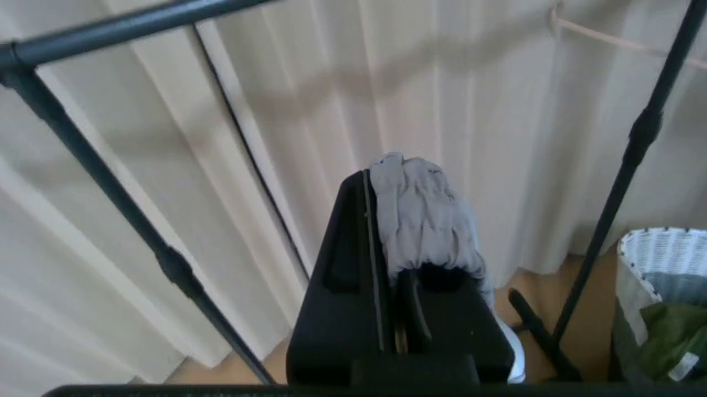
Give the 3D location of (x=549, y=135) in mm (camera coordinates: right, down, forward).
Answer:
(452, -140, 813)

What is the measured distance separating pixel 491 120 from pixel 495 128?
0.074ft

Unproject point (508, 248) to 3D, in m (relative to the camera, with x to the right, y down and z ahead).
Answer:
(0.471, 0.151, 1.065)

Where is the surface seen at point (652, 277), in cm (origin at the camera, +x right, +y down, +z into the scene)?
(74.1, 19.6, 87.7)

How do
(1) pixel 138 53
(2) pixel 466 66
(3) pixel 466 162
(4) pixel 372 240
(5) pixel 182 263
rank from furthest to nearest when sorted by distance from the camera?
(3) pixel 466 162, (2) pixel 466 66, (1) pixel 138 53, (5) pixel 182 263, (4) pixel 372 240

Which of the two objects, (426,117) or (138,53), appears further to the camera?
(426,117)

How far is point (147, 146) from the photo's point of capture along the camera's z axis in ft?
2.212

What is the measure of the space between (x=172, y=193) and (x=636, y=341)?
100.3cm

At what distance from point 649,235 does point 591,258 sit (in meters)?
0.184

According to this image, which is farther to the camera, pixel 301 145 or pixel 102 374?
pixel 102 374

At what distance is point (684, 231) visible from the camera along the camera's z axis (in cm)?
78.6

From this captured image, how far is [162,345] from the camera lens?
1170mm

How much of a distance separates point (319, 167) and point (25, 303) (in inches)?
30.57

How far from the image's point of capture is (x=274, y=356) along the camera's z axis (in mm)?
1226

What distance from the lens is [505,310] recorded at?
47.02 inches

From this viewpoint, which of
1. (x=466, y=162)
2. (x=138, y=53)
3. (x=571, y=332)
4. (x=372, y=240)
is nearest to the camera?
(x=372, y=240)

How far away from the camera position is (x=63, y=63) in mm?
541

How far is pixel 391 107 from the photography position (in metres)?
0.752

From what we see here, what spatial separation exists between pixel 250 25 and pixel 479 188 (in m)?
0.664

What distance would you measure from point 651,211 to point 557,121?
1.878ft

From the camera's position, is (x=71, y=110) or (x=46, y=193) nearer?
(x=71, y=110)

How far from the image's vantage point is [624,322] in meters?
0.827

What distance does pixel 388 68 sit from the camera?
2.281ft
